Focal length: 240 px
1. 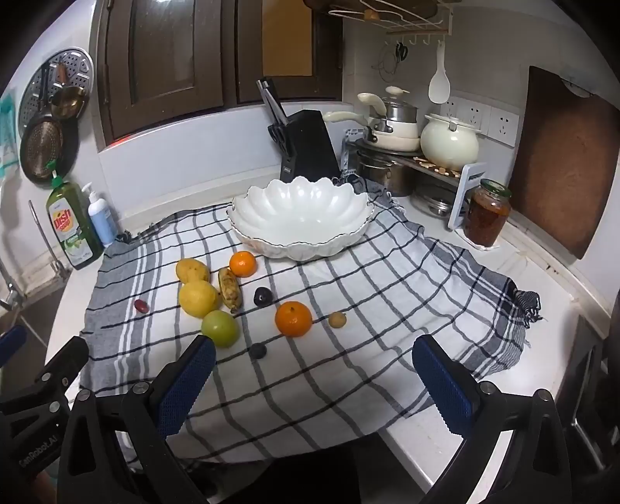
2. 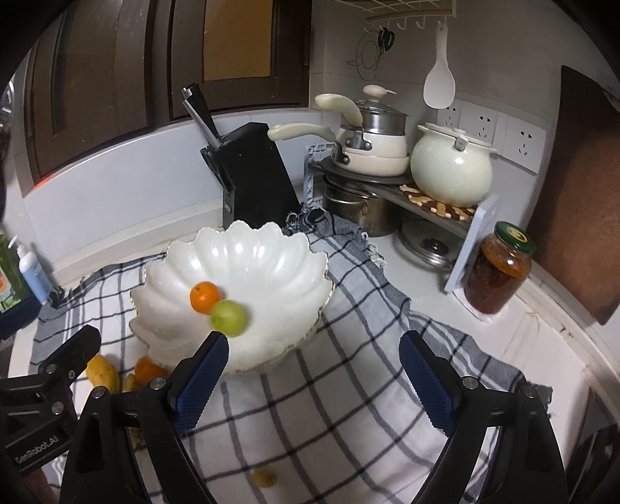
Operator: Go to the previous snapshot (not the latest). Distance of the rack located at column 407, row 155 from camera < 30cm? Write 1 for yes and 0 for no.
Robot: 0
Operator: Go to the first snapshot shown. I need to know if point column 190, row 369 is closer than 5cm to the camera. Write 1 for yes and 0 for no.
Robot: 0
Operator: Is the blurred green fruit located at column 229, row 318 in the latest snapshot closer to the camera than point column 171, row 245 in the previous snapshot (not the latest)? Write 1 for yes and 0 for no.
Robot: 1
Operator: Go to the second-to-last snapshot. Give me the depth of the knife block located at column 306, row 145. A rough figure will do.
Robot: roughly 56cm
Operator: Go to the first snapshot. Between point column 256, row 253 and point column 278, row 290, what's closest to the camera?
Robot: point column 278, row 290
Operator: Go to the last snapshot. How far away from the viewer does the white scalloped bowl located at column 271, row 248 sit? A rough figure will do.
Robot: roughly 40cm
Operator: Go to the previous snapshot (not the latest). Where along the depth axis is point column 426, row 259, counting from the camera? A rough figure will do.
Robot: roughly 41cm
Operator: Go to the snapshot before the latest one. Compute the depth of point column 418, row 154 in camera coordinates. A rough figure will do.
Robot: roughly 56cm
